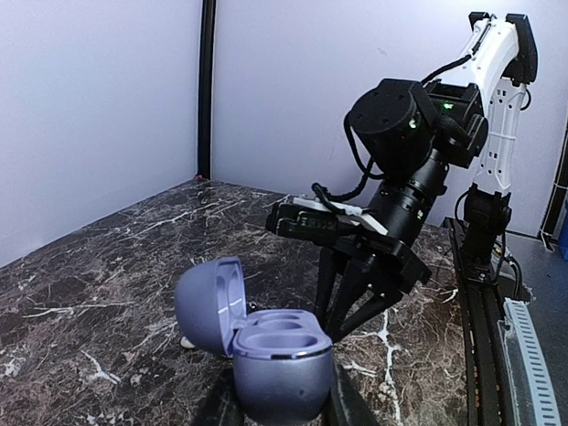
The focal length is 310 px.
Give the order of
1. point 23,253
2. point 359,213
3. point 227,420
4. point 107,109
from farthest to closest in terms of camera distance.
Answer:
1. point 107,109
2. point 23,253
3. point 359,213
4. point 227,420

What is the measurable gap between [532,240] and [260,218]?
0.690 metres

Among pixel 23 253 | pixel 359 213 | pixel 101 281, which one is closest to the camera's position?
pixel 359 213

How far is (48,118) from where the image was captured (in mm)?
460

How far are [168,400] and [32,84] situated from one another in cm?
56.3

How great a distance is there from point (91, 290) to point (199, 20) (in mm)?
790

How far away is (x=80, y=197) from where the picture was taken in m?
0.573

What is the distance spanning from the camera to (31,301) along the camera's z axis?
1.100 ft

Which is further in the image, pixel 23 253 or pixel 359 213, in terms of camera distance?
pixel 23 253

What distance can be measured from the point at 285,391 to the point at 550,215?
87.2 cm

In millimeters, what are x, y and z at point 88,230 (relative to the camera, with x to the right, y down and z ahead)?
(-394, 36, 548)

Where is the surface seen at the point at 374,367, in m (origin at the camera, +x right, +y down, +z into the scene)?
(0.101, 0.170, 0.308)

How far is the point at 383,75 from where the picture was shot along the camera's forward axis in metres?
0.688

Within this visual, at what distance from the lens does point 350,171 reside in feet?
2.640

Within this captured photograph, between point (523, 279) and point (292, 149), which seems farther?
point (292, 149)

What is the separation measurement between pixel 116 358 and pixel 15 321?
0.573ft

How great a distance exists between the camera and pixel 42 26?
384 mm

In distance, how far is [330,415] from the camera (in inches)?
2.76

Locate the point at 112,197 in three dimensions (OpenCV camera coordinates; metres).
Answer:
(-0.401, -0.038, 0.662)

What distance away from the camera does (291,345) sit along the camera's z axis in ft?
0.253

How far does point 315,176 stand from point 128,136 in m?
0.496

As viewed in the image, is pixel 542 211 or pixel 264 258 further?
pixel 542 211

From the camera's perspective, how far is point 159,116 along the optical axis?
752 millimetres
